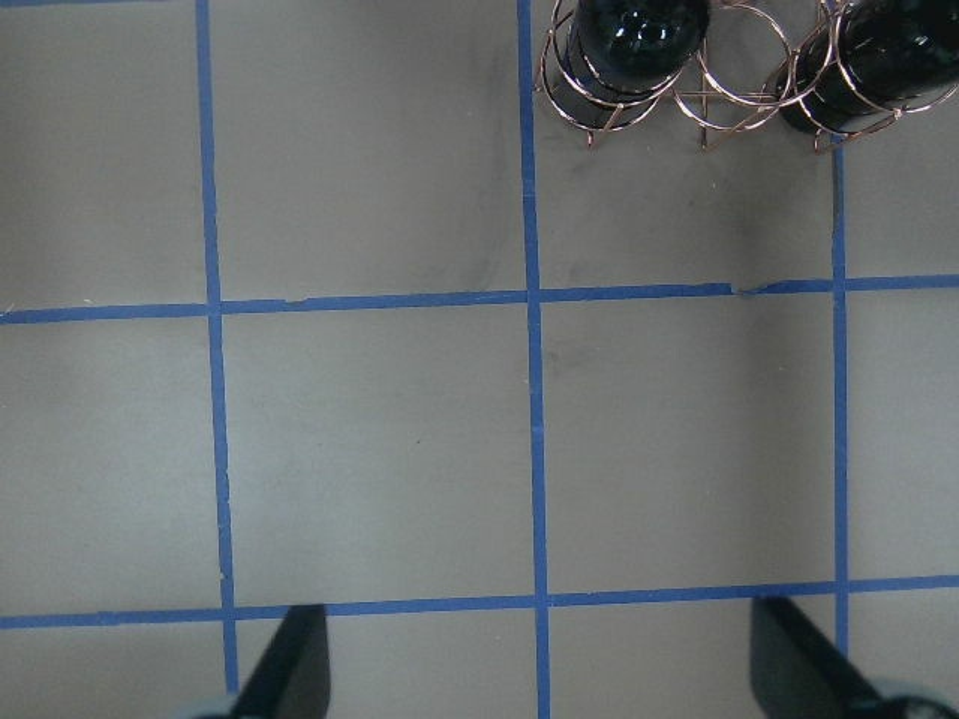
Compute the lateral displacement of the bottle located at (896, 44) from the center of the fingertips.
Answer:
Something like 21.4 cm right.
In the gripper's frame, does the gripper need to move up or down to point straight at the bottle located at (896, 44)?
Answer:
The gripper should go up.
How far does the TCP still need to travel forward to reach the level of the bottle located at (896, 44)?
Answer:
I'd say 23.5 cm.
